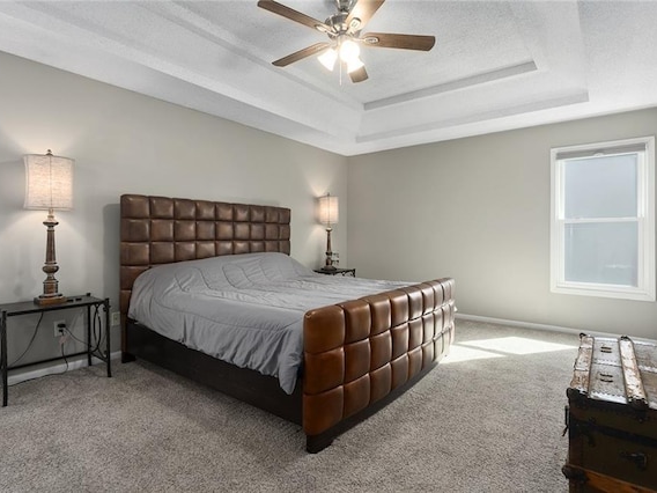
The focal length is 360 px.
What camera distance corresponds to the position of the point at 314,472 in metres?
1.69

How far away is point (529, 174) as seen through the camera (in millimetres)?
4219

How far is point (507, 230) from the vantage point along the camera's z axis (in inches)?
173

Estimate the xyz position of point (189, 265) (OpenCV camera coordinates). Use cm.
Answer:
(-125, 17, 330)

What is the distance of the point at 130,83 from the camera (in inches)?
127

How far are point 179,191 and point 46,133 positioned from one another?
3.71ft

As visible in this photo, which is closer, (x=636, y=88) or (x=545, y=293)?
(x=636, y=88)

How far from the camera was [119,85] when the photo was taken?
3.26 m

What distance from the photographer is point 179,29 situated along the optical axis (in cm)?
280

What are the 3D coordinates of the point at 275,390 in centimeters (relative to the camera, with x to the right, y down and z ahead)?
(-29, 80, 202)

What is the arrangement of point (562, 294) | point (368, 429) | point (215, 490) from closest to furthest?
point (215, 490)
point (368, 429)
point (562, 294)

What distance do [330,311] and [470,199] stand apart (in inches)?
137

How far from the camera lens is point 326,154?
5.53 metres

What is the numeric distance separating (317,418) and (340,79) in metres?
3.25

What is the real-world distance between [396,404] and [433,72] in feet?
10.2

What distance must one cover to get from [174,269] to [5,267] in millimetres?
1130

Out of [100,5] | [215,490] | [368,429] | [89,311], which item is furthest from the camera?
[89,311]

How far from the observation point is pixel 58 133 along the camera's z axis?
295 cm

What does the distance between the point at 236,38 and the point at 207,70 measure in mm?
394

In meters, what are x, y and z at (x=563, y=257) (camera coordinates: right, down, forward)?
(2.73, 0.13, 4.09)

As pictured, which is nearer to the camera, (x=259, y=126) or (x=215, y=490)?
(x=215, y=490)

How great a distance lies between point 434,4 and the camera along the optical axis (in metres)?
2.53

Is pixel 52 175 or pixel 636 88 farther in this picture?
pixel 636 88
